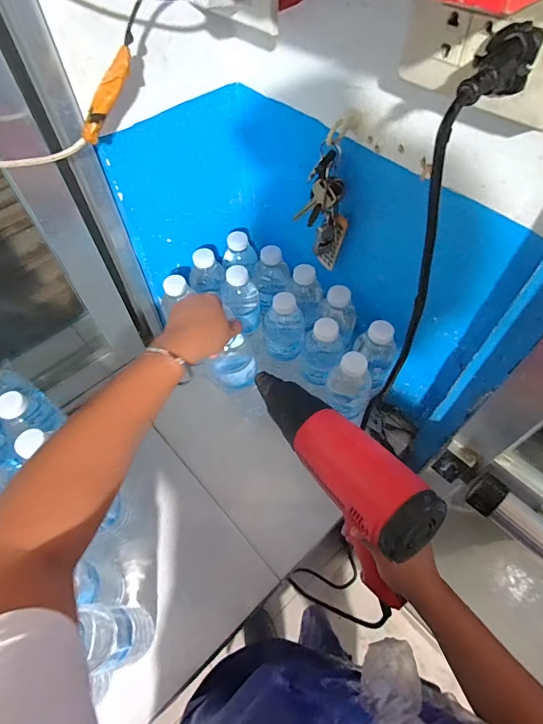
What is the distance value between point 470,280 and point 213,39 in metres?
0.383

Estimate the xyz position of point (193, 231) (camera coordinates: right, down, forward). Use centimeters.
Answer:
(-11.9, -19.8, 60.4)

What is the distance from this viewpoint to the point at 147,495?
1.983 feet

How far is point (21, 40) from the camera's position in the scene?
35.7cm

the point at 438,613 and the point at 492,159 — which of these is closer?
the point at 492,159

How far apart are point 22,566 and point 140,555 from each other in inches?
13.97

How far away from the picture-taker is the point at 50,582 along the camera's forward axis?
10.59 inches

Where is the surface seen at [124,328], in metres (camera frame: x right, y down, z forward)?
(-0.237, -0.055, 0.646)

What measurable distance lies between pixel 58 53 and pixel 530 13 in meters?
0.380

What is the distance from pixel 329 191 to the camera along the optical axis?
1.421 feet

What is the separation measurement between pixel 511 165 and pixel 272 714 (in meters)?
0.455

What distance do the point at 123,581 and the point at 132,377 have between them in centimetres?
33.9

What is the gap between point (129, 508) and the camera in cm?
59.2

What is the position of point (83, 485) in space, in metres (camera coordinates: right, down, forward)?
(-0.142, 0.093, 0.305)

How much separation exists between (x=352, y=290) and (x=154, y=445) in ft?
1.266

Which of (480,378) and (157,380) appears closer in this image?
(157,380)

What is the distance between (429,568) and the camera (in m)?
0.413

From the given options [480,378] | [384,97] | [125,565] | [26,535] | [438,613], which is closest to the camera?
[26,535]

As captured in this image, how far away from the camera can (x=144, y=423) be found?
362mm

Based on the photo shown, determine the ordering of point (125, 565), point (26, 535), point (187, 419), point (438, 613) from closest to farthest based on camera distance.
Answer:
1. point (26, 535)
2. point (438, 613)
3. point (125, 565)
4. point (187, 419)

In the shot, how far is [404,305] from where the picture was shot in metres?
0.510

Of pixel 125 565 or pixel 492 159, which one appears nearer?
pixel 492 159

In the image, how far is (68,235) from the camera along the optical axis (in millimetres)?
481
